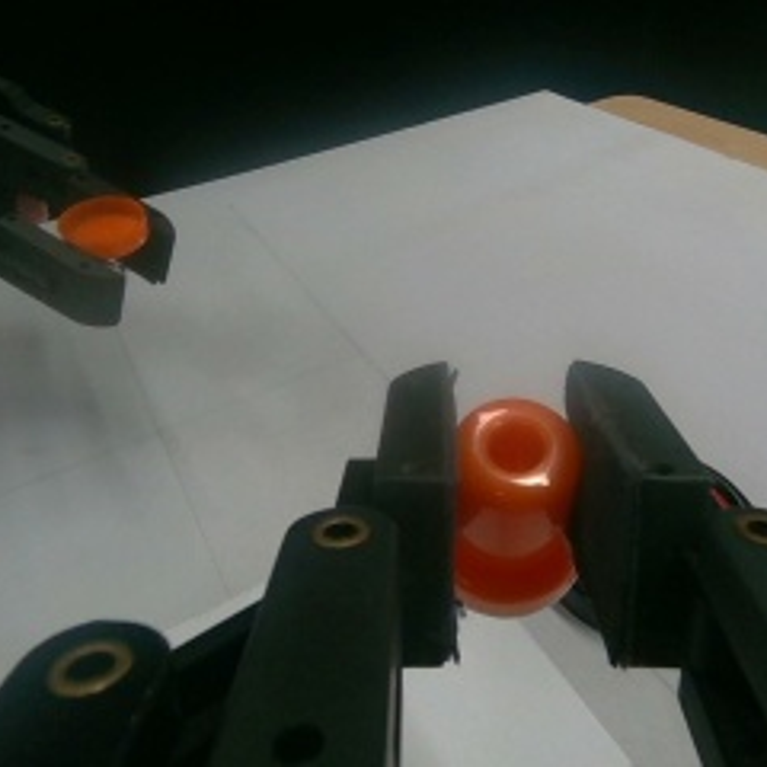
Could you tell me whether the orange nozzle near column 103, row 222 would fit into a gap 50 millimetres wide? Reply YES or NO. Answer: YES
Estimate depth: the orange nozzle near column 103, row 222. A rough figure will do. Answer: 220 millimetres
